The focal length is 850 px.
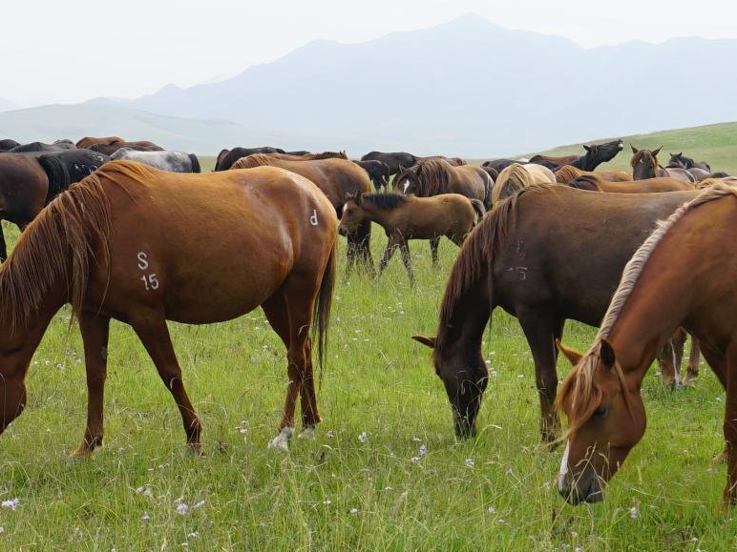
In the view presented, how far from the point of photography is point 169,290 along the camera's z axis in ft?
19.0

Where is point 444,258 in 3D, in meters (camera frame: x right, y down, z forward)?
(1.41, -0.32, 15.65)

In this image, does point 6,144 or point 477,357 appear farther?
point 6,144

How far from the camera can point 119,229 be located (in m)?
5.54

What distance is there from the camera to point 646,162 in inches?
637

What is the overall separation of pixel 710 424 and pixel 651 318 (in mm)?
2920

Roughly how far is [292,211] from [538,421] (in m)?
2.48

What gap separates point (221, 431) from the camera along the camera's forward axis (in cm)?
631

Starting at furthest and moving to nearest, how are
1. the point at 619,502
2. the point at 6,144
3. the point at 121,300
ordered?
the point at 6,144
the point at 121,300
the point at 619,502

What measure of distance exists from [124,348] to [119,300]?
11.5ft

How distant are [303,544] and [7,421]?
94.2 inches

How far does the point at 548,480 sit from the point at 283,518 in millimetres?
1504

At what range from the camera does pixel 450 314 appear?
20.2 feet

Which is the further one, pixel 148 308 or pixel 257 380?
pixel 257 380

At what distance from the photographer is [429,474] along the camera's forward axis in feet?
16.7

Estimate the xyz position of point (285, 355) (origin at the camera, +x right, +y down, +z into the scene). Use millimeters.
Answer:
(-819, 794, 8637)

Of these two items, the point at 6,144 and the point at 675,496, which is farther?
the point at 6,144

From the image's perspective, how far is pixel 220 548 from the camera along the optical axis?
4155 mm

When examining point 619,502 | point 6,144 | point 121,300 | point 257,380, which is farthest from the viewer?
point 6,144

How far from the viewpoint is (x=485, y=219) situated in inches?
241

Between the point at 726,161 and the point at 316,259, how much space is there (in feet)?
151

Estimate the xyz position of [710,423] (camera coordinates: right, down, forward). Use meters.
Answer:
(2.73, 1.18, 6.63)

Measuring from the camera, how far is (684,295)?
4252 millimetres
